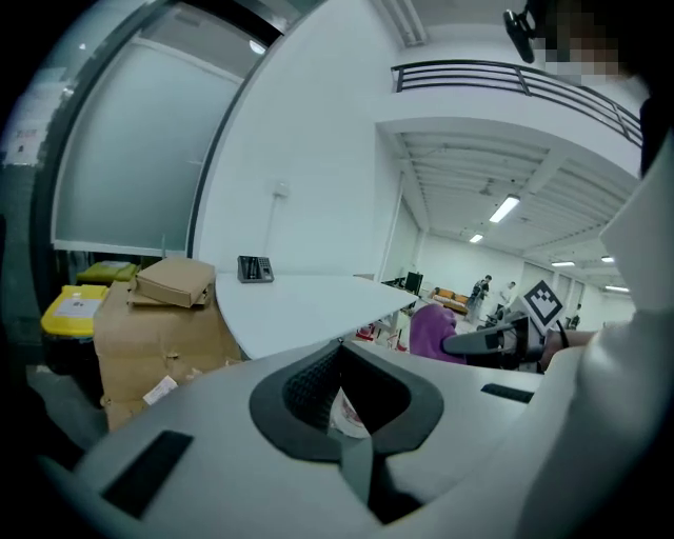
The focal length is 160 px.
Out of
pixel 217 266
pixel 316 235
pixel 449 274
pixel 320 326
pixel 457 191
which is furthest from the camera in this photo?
pixel 449 274

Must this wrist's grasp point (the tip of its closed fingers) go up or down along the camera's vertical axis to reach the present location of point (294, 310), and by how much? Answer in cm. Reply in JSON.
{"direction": "down", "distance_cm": 9.3}

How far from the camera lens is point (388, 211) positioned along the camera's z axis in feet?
7.43

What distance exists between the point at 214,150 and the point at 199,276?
77.1 centimetres

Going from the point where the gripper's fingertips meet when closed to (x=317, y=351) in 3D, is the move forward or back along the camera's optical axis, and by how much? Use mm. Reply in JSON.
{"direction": "back", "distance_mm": 20}

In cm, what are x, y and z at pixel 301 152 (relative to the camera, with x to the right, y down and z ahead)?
(-23.6, -73.7, 86.6)

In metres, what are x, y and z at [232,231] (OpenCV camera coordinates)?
(-0.528, -0.182, 0.691)

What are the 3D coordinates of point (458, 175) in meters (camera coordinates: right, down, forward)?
(2.073, -1.603, 2.132)

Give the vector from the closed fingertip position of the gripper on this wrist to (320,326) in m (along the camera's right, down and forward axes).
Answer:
(-0.062, 0.124, 0.345)

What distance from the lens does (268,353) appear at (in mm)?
291

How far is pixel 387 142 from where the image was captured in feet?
5.67

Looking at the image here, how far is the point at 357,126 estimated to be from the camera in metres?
1.20

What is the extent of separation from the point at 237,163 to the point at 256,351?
80.3cm

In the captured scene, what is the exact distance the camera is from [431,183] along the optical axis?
2.80 meters

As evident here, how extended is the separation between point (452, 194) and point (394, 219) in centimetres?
178.6

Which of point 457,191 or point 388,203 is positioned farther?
point 457,191

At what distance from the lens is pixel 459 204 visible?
10.259 feet

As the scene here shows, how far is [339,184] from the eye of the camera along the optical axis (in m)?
1.23

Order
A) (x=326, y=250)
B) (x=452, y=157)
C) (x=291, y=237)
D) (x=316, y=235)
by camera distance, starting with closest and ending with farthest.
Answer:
(x=291, y=237)
(x=316, y=235)
(x=326, y=250)
(x=452, y=157)

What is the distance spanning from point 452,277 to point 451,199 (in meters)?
2.69

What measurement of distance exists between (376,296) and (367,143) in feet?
5.01

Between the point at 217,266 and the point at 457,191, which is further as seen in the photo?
the point at 457,191

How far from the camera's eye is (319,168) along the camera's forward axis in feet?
3.34

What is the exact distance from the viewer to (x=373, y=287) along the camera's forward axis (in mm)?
1132

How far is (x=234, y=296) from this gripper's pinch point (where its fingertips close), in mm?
544

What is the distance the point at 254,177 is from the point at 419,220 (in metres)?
4.98

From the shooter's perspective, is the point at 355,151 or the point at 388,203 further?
the point at 388,203
